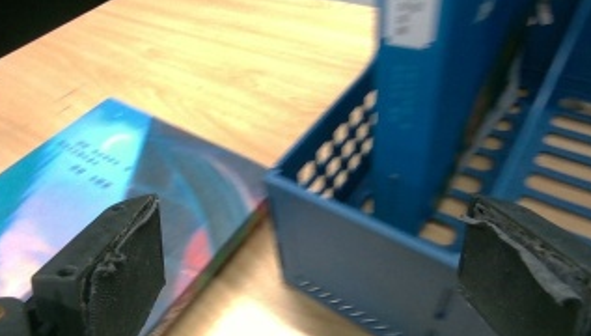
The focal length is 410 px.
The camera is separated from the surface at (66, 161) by 10.9 inches.
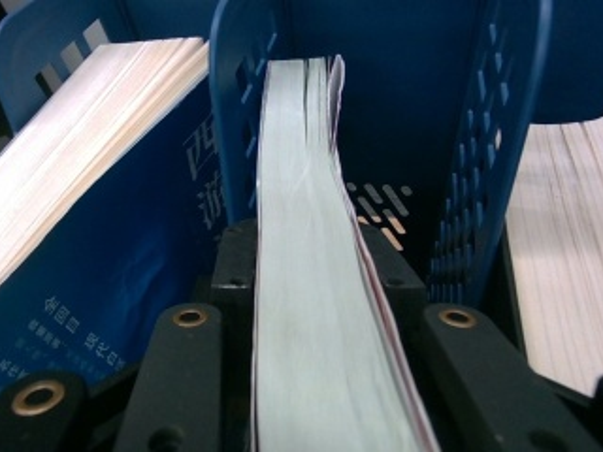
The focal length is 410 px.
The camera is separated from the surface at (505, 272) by 4.8 inches.
